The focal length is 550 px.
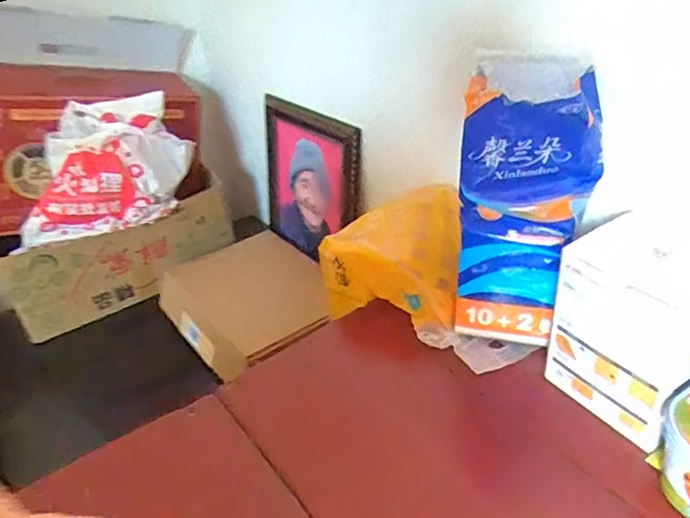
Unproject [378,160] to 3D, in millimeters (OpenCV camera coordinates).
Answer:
(71, -206, 1153)

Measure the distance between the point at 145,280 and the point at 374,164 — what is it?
1.922ft

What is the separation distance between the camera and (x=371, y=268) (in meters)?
0.810

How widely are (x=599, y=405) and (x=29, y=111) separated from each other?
1207mm

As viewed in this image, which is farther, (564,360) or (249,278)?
(249,278)

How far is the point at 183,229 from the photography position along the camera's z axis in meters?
1.277

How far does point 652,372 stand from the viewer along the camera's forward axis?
53.6 centimetres

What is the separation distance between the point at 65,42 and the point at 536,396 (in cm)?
129.0

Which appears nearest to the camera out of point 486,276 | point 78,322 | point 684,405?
point 684,405

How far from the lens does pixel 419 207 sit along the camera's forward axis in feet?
2.600

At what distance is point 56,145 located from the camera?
117.7cm

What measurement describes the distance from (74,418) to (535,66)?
4.918 ft

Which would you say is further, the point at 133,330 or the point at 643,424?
the point at 133,330

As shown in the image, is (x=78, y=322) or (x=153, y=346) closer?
(x=78, y=322)

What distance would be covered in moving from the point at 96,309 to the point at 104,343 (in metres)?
0.246

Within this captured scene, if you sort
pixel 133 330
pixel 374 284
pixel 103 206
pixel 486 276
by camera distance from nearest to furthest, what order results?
pixel 486 276 < pixel 374 284 < pixel 103 206 < pixel 133 330

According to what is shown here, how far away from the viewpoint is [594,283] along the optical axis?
1.812ft

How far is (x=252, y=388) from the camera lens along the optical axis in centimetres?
73.3

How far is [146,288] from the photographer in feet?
4.230

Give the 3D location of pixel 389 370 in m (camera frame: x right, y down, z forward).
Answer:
(0.060, 0.148, 0.737)

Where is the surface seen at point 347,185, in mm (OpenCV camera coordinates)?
(5, -148, 1111)

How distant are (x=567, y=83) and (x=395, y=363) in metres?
0.399

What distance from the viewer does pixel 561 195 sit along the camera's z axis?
25.20 inches
